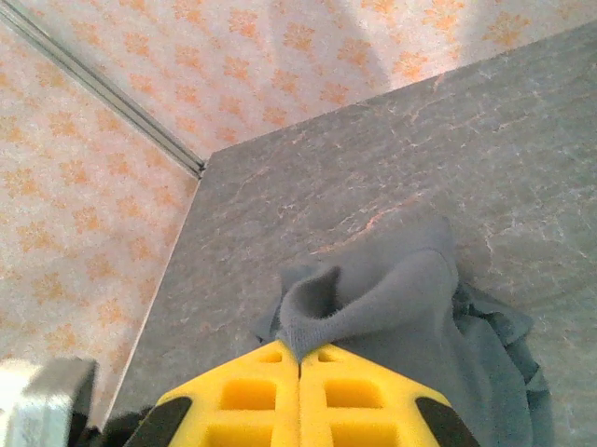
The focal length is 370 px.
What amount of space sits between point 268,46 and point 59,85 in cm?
42.2

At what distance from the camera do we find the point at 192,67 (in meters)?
0.692

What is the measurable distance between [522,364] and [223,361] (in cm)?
38.7

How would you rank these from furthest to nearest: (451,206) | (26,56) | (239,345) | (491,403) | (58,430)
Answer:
(26,56), (239,345), (451,206), (491,403), (58,430)

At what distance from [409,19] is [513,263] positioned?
1.258 feet

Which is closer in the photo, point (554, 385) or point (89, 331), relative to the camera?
point (554, 385)

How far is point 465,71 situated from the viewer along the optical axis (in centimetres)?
57.4

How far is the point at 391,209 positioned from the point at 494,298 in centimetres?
18.2

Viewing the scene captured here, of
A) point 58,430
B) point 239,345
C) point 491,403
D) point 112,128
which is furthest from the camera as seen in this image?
point 112,128

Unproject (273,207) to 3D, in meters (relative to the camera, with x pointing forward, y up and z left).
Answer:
(0.661, 0.024, 0.052)

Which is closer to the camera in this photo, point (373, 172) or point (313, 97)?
point (373, 172)

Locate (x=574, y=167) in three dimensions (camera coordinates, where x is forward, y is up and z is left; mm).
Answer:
(405, 60, -305)

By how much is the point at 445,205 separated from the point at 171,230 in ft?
2.100

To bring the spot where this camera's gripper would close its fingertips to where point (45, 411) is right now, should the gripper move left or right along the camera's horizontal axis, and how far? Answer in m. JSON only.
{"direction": "left", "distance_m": 0.124}

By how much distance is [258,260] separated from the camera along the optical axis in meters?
0.608

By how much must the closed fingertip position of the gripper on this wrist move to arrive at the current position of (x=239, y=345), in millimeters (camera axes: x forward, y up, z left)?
(443, -150, 93)

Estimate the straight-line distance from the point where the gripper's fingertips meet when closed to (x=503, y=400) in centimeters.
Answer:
30.0

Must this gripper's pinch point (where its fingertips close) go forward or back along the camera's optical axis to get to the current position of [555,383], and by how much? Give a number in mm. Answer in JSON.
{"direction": "forward", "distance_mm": 225}

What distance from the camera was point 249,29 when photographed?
23.76 inches

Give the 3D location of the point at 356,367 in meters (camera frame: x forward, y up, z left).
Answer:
(0.075, -0.030, -0.011)

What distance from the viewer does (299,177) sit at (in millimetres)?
664

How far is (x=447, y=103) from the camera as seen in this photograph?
1.836ft

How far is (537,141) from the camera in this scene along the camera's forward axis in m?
0.446

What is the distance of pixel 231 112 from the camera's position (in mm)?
773

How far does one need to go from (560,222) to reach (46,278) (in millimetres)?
778

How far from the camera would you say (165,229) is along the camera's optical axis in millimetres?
858
